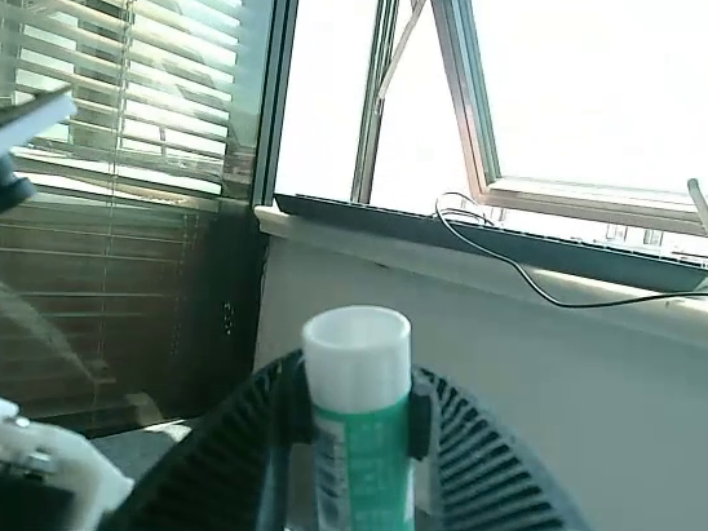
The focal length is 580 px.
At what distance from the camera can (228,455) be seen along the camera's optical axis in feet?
0.31

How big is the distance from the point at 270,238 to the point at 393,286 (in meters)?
0.21

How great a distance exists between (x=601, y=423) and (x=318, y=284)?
0.34m

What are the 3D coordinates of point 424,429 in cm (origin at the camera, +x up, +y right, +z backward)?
(-3.2, 1.4, -11.4)

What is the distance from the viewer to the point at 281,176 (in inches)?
29.50

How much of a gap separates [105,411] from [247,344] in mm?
178

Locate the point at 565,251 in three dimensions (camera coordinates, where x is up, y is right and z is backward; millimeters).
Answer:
(11, 156, -423)

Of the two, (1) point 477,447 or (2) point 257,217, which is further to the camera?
(2) point 257,217

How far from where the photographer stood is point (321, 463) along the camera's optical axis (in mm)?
117

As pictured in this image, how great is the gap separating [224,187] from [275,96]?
12.7 centimetres

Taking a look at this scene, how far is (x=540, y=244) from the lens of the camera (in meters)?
0.43

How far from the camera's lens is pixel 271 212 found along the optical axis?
67.3 cm

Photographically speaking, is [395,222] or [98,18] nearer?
[395,222]

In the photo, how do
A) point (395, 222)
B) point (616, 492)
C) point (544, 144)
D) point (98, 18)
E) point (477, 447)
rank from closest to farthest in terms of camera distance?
1. point (477, 447)
2. point (616, 492)
3. point (395, 222)
4. point (98, 18)
5. point (544, 144)

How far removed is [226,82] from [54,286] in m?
0.29

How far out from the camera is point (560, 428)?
0.47m

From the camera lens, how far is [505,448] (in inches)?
3.74

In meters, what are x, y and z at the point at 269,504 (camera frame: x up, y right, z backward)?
(-0.035, -0.012, -0.088)

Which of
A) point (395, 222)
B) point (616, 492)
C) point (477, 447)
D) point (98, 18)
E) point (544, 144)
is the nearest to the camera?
point (477, 447)

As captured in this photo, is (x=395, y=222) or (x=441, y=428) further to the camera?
(x=395, y=222)

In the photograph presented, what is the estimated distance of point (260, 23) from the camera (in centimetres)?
69.3

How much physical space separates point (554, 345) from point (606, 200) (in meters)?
0.41

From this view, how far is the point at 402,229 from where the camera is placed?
522 millimetres
